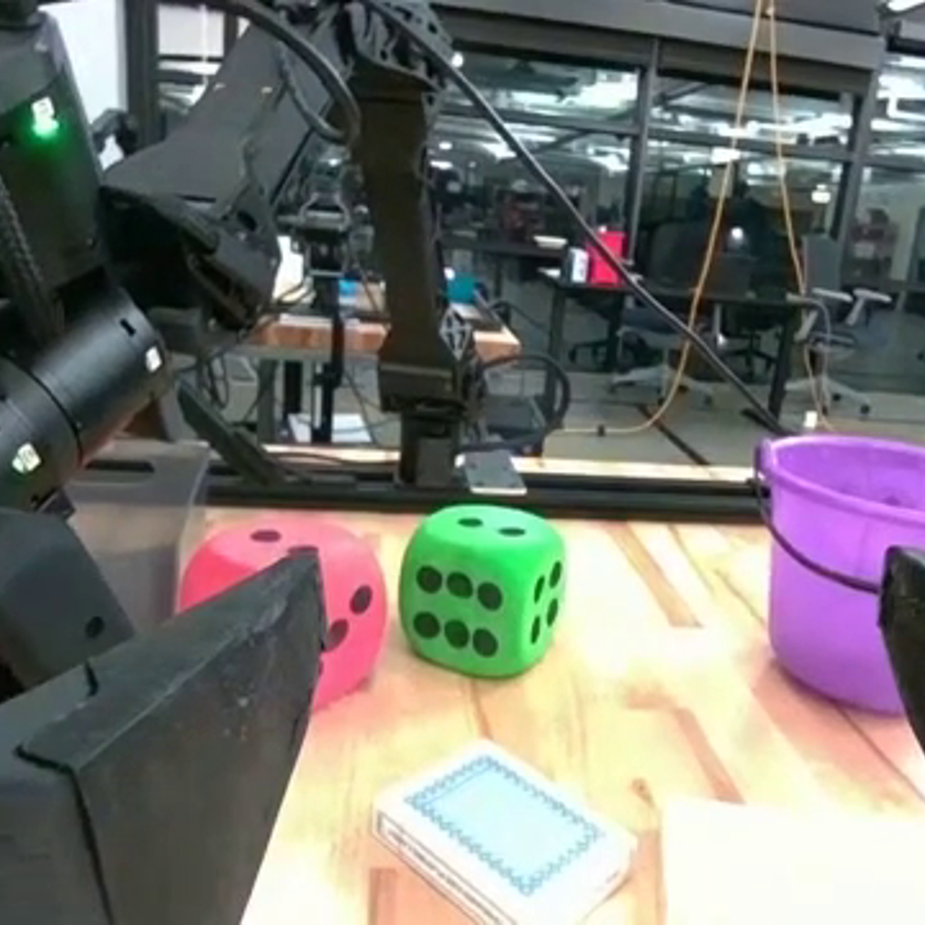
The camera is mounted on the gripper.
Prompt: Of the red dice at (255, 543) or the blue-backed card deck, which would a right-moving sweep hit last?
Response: the blue-backed card deck

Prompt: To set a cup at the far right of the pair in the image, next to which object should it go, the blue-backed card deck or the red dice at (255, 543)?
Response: the blue-backed card deck

